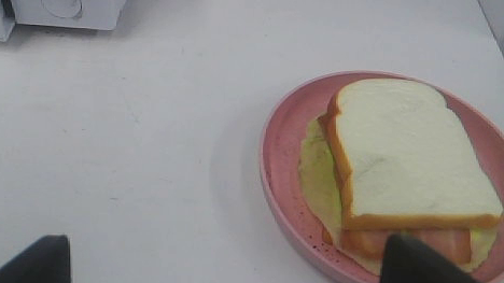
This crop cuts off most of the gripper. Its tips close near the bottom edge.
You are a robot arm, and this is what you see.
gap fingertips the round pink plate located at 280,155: 32.1 cm
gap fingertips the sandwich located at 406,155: 30.5 cm
